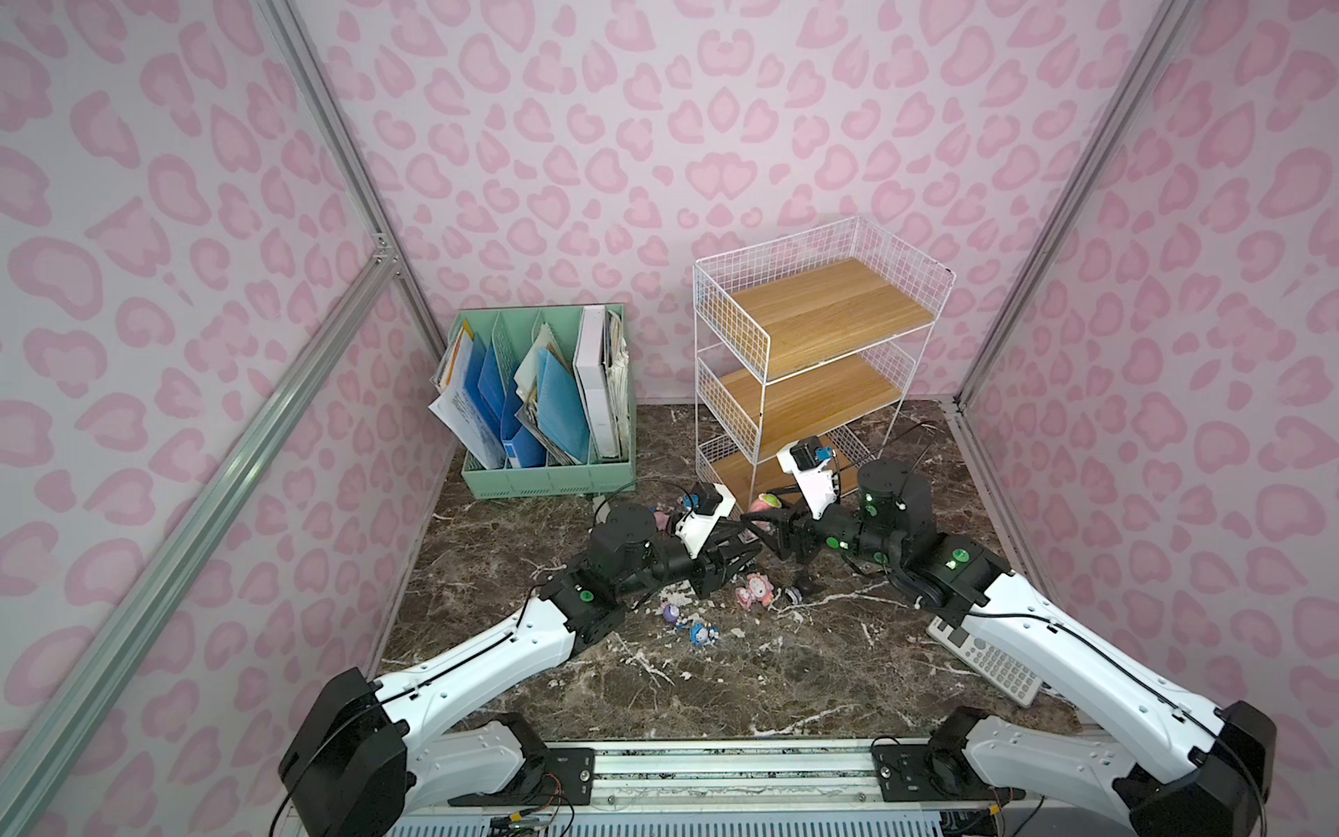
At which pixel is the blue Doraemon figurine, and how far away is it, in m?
(701, 635), 0.859 m
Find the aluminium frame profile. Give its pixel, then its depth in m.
(252, 458), 0.636 m
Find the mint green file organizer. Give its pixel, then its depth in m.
(563, 478), 1.031 m
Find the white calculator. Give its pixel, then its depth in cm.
(981, 671), 82.0 cm
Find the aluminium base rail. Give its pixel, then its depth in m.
(561, 775), 0.747 m
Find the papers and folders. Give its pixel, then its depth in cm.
(554, 410), 95.7 cm
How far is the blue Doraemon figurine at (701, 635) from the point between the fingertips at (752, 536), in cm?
24.7
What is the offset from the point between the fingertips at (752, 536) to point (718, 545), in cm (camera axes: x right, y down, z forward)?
-5.0, 0.1, -6.5
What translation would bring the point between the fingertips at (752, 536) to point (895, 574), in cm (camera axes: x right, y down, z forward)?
13.1, 1.2, -16.5
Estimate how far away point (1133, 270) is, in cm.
81.0
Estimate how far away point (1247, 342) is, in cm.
65.4
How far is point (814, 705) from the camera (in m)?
0.813
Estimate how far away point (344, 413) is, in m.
0.862
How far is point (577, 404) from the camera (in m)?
0.994
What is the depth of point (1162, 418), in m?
0.767
